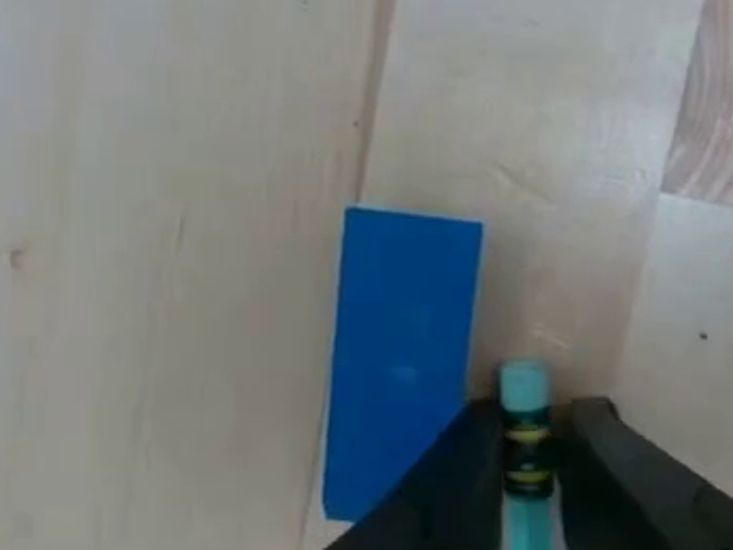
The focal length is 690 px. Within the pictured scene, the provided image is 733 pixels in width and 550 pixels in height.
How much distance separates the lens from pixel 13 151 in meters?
0.091

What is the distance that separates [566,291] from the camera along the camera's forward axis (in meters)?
0.087

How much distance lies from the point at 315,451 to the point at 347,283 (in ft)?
0.082

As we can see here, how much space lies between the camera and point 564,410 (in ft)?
0.293

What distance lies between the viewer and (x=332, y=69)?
8.6 cm

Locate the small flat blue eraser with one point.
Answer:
[400, 362]

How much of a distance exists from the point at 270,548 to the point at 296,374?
2.5cm

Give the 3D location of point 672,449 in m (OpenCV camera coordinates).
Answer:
(0.042, 0.024, 0.088)

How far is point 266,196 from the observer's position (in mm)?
89

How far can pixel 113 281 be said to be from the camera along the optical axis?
9.2 centimetres

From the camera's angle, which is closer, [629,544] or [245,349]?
[629,544]

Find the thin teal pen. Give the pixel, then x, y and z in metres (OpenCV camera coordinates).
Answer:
(521, 485), at (0.020, 0.028, 0.087)

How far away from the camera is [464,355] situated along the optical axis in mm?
81

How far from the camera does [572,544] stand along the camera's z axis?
0.088 m

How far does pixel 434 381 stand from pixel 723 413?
0.134ft

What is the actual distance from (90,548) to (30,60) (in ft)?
0.208

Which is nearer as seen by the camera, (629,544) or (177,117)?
(629,544)

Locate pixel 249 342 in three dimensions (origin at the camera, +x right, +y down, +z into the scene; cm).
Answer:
(-1.5, 0.9, 9.1)
